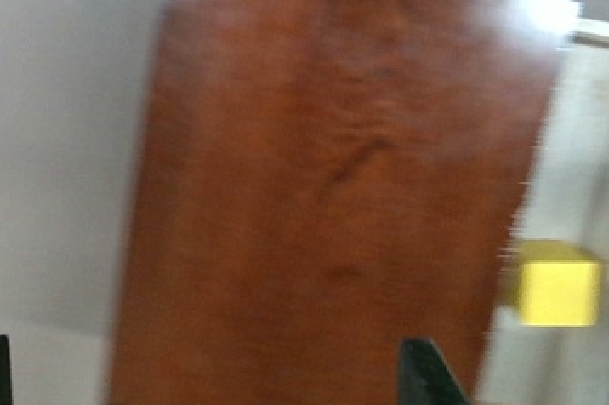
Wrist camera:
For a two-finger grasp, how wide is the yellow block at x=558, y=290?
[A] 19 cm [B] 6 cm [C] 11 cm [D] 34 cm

B

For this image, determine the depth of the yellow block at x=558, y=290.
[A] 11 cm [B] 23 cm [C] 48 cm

C

